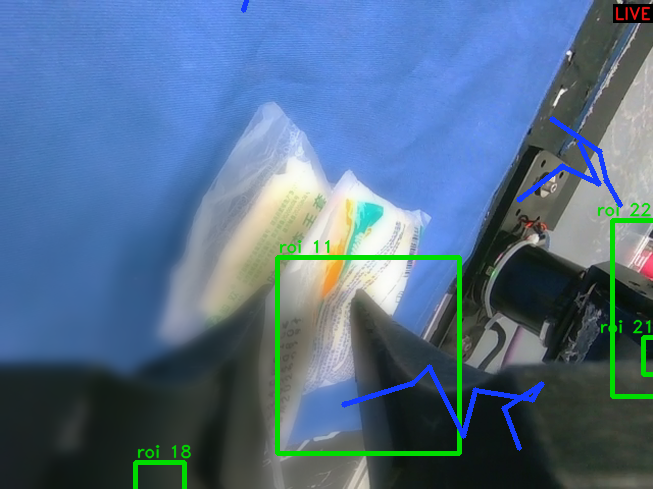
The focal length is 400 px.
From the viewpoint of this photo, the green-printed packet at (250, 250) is 15.1 centimeters away.
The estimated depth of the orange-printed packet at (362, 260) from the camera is 14.9 centimeters.
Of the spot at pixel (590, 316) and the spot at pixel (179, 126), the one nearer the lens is the spot at pixel (179, 126).
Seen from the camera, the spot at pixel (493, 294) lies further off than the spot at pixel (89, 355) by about 16.0 centimeters.
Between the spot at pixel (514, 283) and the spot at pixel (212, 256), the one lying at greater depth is the spot at pixel (514, 283).
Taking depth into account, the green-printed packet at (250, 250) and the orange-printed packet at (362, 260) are 4.2 centimeters apart.
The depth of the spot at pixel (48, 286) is 13.3 centimeters.
